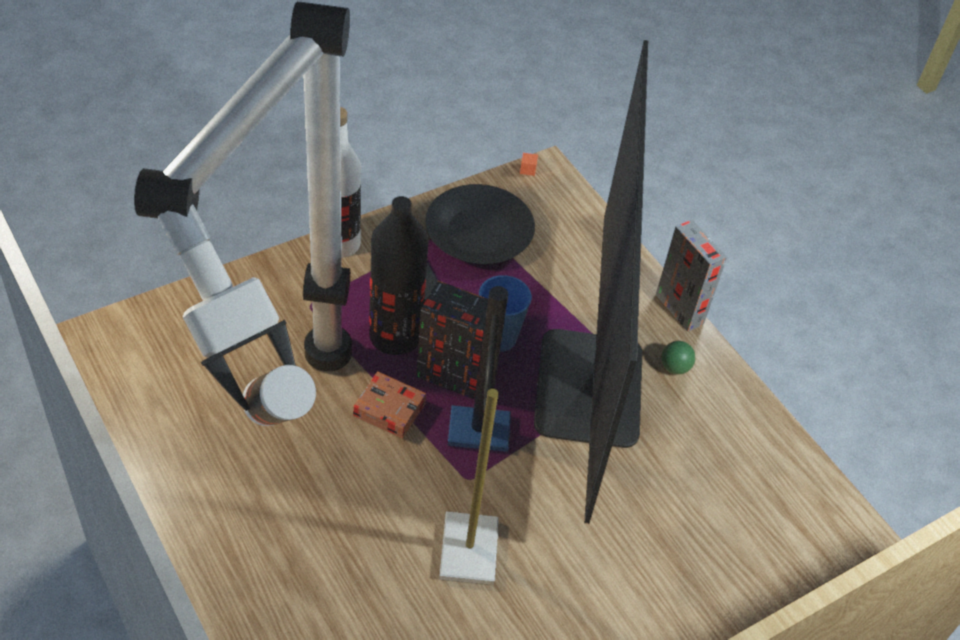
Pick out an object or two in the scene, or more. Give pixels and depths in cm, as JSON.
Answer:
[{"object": "box", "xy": [389, 405], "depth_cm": 196.7}]

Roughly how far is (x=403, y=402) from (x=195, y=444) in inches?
12.85

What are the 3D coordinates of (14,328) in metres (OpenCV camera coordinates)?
(-1.074, 0.020, 2.889)

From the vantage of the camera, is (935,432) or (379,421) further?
(935,432)

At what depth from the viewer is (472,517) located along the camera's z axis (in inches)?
69.48

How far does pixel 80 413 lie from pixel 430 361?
0.609 m

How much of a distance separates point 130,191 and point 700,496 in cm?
185.8

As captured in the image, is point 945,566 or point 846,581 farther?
point 945,566

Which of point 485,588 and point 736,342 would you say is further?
point 736,342

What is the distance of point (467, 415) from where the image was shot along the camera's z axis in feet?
6.508

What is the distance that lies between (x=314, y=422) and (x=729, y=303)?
4.793 feet

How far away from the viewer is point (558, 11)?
12.529 feet

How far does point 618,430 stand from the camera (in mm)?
1995

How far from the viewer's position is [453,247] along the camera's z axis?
2219 mm

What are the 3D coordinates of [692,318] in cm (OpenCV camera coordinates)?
(36.0, -0.3, 212.3)

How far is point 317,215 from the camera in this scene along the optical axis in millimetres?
1772

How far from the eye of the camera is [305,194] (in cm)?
323.8

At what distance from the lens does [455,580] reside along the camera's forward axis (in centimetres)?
181.1
